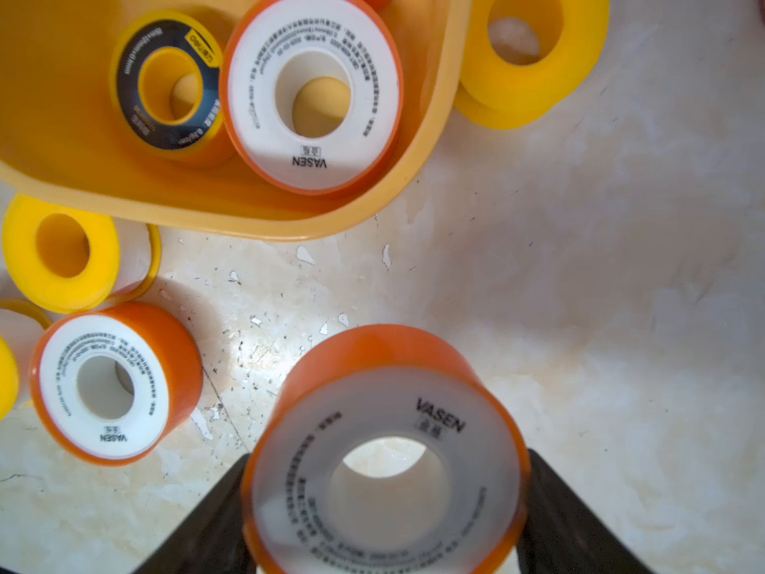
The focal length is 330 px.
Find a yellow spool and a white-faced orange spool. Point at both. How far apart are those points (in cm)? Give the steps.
Yellow spool: at (81, 260), depth ≈ 16.3 cm
White-faced orange spool: at (117, 378), depth ≈ 16.6 cm
Difference across the image ≈ 5.7 cm
Depth difference = 16.6 - 16.3 = 0.3 cm
Straight-line distance = √(difference across the image² + depth difference²) = √(5.7² + 0.3²) = 5.7 cm
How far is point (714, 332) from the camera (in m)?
0.155
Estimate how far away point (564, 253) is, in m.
0.156
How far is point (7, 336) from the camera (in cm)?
16.2
